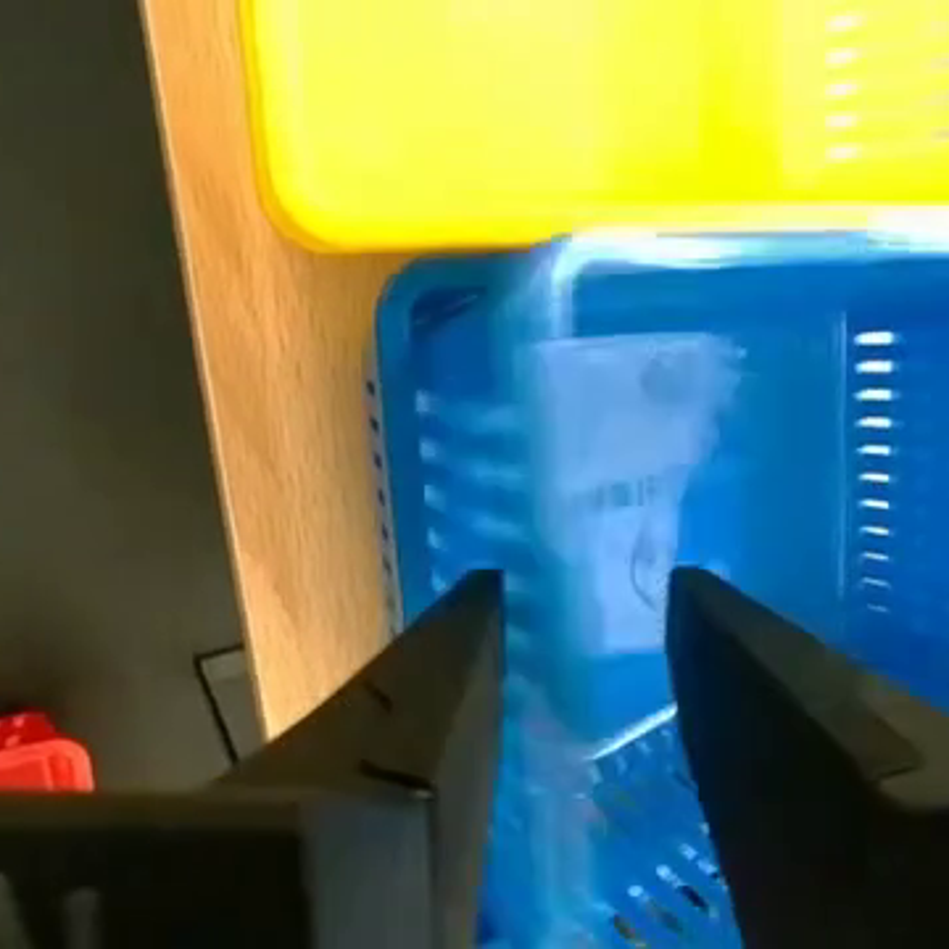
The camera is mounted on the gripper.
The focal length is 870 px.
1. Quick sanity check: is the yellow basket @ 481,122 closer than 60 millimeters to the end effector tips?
no
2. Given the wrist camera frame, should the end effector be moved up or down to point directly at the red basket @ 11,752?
down
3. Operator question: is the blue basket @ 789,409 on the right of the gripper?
yes
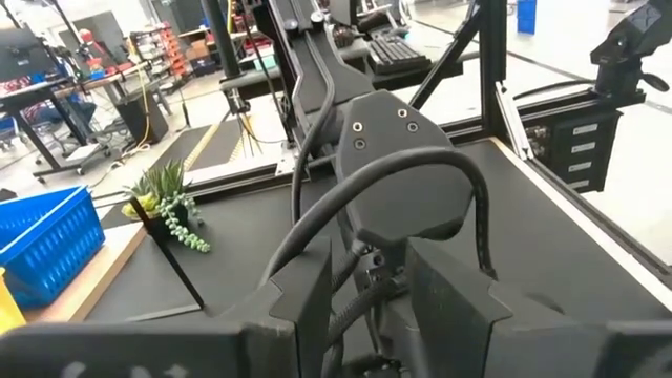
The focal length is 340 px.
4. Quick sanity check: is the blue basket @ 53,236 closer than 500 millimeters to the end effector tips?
yes
